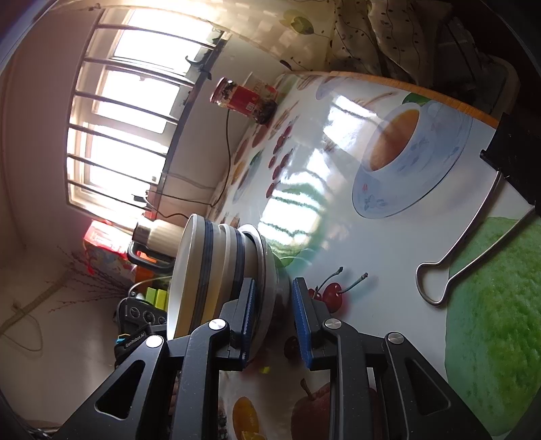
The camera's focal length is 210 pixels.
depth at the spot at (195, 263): 11.7 centimetres.
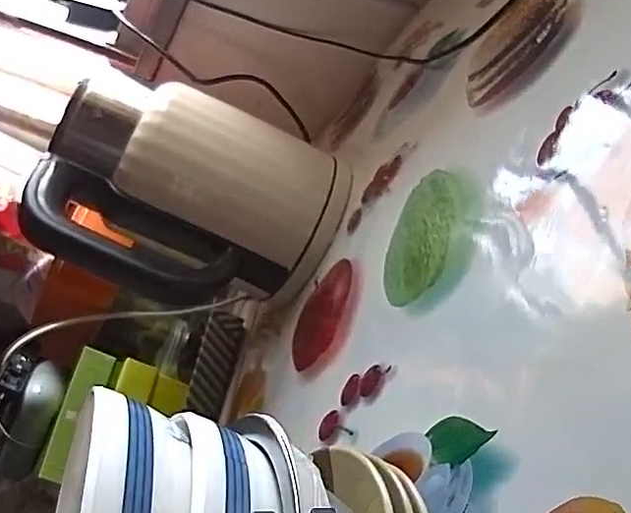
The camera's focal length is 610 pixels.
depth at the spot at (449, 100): 39.2 centimetres.
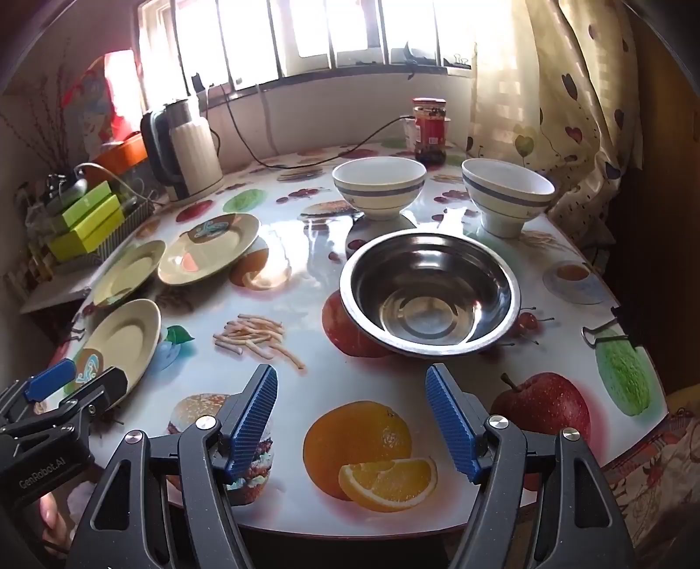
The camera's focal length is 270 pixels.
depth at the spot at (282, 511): 11.6 centimetres.
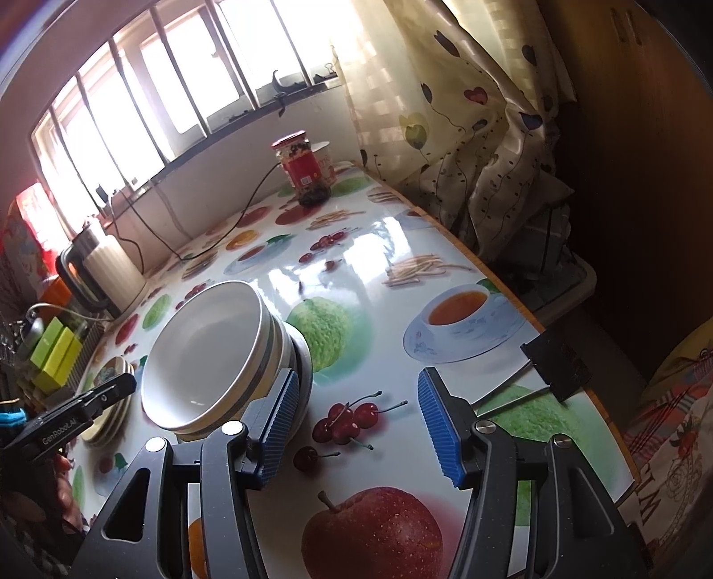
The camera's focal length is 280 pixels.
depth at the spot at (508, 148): 39.0 centimetres.
